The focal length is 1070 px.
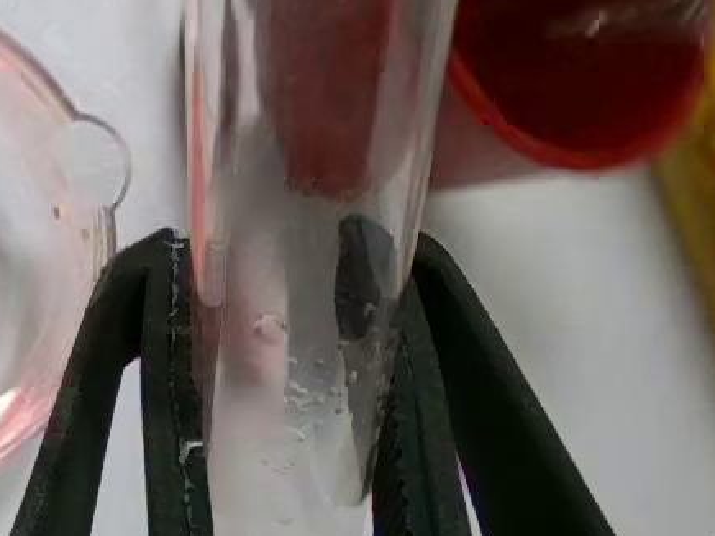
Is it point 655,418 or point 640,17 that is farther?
point 655,418

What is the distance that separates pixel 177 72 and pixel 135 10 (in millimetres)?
18

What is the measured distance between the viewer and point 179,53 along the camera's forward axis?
10.03 inches

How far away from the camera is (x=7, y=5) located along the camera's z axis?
0.742 ft

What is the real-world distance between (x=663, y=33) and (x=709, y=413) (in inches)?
6.97

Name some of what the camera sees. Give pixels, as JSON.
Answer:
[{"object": "clear glass test tube", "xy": [309, 117]}]

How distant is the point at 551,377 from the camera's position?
12.83 inches

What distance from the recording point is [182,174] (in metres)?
0.25

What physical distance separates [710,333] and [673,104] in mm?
169

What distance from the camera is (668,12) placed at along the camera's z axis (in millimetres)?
231

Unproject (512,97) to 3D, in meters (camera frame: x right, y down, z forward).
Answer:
(0.033, -0.038, 0.250)

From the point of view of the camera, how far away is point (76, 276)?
23.4 cm

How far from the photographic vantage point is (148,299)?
0.17 m

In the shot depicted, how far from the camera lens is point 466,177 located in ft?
0.70

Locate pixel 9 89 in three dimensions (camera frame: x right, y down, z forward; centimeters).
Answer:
(-7.6, -3.9, 22.5)

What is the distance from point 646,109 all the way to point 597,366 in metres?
0.13
